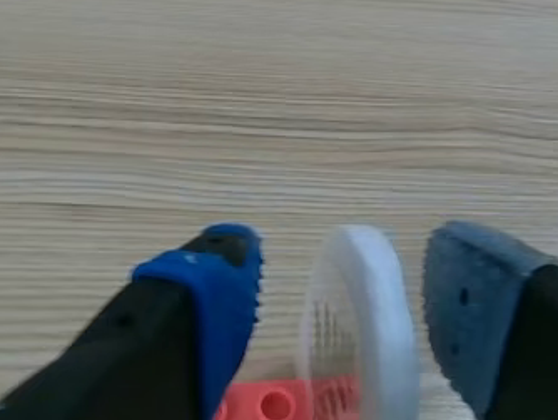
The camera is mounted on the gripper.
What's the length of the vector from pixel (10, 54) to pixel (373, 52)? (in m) ~0.134 meters.
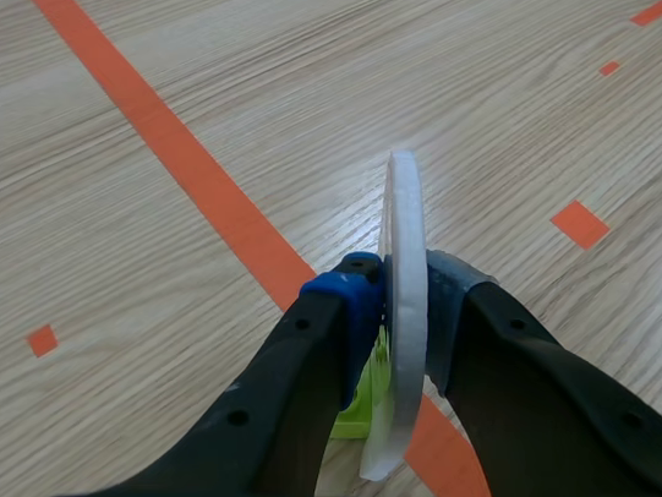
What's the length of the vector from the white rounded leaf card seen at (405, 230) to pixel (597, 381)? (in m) ~0.050 meters.
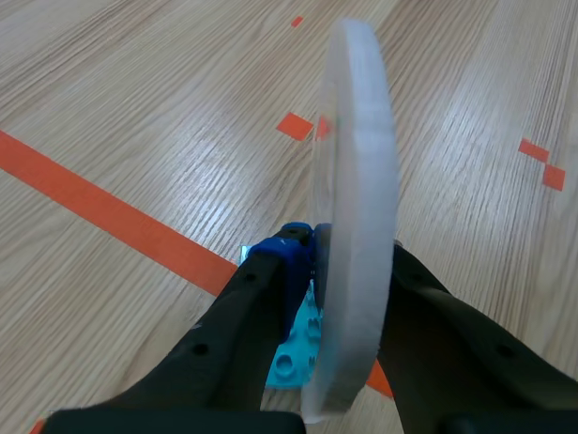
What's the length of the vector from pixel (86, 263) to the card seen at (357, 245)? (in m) ~0.164 meters.
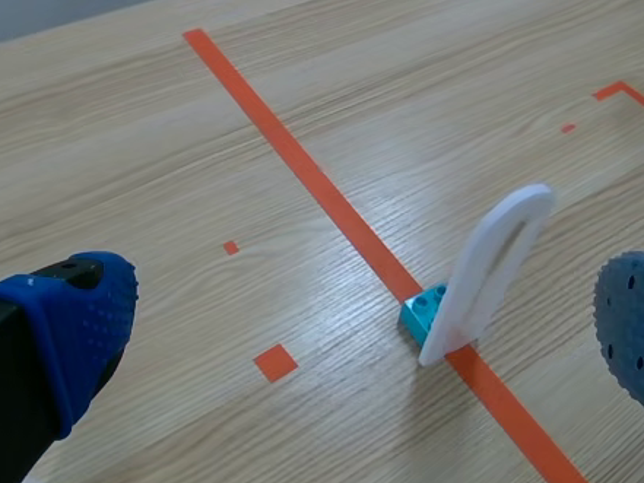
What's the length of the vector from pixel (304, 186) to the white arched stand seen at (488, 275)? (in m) ~0.173 meters.
